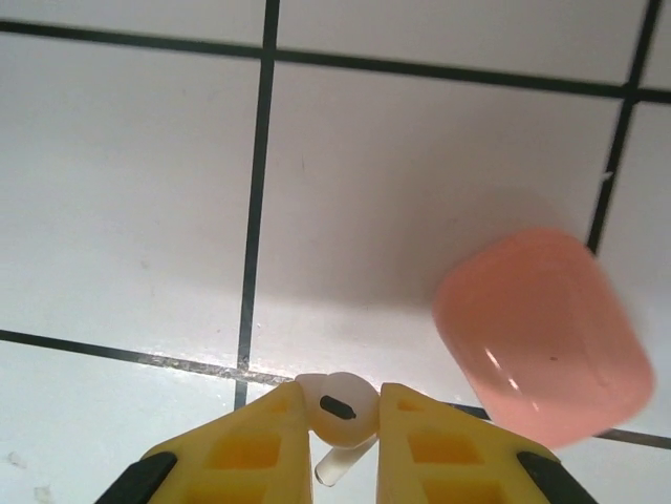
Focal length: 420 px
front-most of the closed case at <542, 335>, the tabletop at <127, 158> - the closed case
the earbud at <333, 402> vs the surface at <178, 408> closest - the earbud at <333, 402>
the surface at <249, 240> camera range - 129 millimetres
